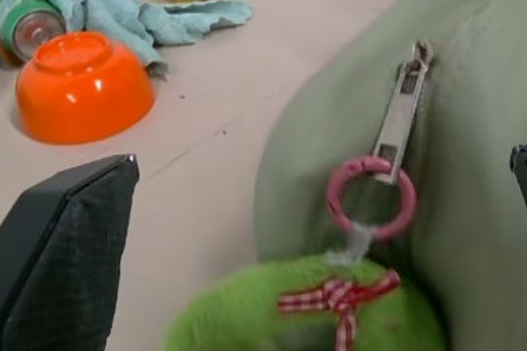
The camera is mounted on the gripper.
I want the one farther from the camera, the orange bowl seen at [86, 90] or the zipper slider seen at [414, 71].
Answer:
Looks like the orange bowl.
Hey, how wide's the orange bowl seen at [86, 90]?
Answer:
9.8 cm or so.
